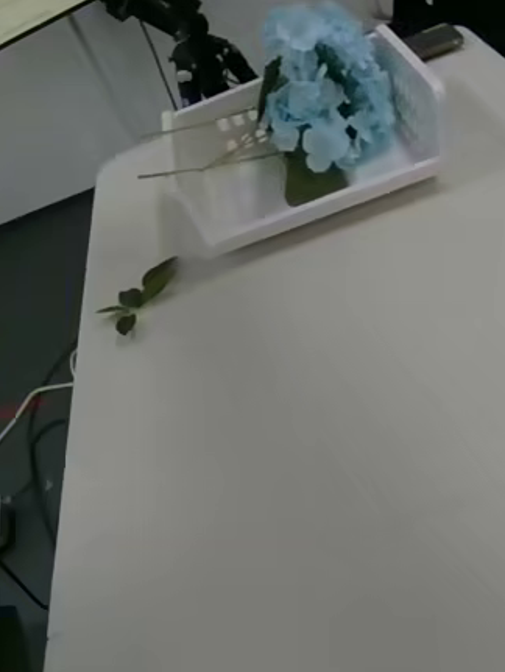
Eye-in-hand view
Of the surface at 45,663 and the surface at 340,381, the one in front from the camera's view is the surface at 45,663.
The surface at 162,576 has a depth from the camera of 55.5 cm.
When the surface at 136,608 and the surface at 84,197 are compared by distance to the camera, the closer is the surface at 136,608.
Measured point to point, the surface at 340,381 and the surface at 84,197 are 238.0 cm apart.
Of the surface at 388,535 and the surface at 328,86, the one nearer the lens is the surface at 388,535.
